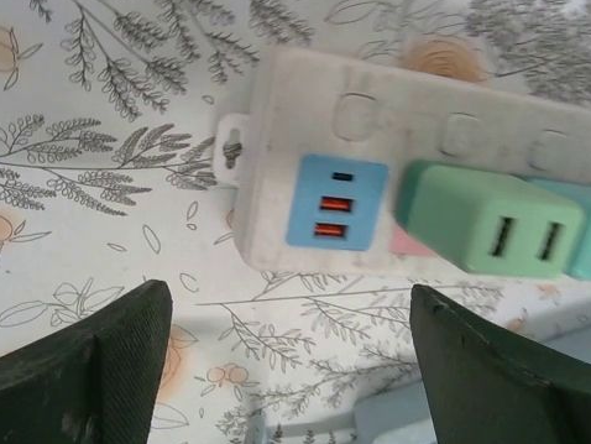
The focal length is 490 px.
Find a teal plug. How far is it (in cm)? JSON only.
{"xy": [491, 223], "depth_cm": 13.9}
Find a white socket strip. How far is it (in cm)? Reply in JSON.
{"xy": [318, 103], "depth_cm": 15.9}
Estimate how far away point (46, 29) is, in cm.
15.8
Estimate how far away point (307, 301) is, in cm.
22.2
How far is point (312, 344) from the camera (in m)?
0.232
